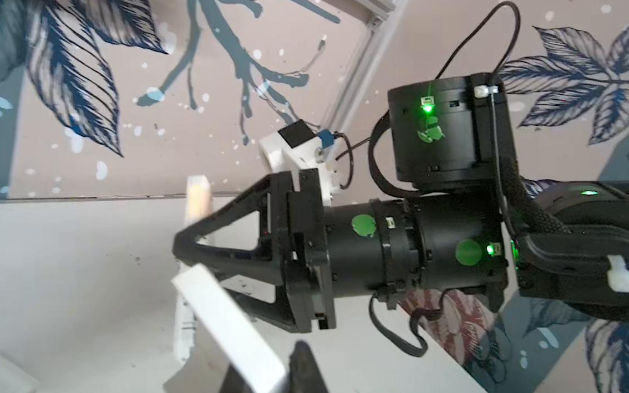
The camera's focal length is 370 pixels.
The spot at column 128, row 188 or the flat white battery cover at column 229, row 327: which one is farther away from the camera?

the spot at column 128, row 188

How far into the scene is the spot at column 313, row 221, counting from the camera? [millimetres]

approx. 224 millimetres

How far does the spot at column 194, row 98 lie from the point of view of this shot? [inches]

approx. 22.8 inches

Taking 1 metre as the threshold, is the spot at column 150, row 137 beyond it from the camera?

no

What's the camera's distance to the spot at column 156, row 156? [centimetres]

approx. 58.2 centimetres

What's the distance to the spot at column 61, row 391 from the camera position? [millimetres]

approx. 305 millimetres

